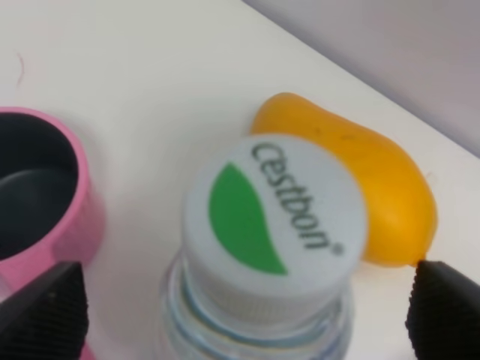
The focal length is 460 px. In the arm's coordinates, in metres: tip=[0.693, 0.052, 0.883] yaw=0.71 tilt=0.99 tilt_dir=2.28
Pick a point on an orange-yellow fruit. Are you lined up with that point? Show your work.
Orange-yellow fruit: pixel (375, 188)
Where the gripper would land if it went straight down: below the picture
Gap right in the picture: about 0.068 m
Gap up in the picture: about 0.082 m
Picture right, in the arm's axes = (cos(yaw), sin(yaw)) = (cos(0.71), sin(0.71)) = (0.758, 0.652)
Picture up, in the arm's axes = (-sin(yaw), cos(yaw)) = (-0.652, 0.758)
Move = gap right * picture right + gap up * picture up = 0.068 * (0.758, 0.652) + 0.082 * (-0.652, 0.758) = (-0.002, 0.106) m
Goal = tip + move = (0.693, 0.052) + (-0.002, 0.106) = (0.691, 0.158) m
Distance to move = sqrt((-0.002)^2 + 0.106^2) = 0.106 m
Lined up (within 0.02 m)? 0.106 >= 0.02, so no
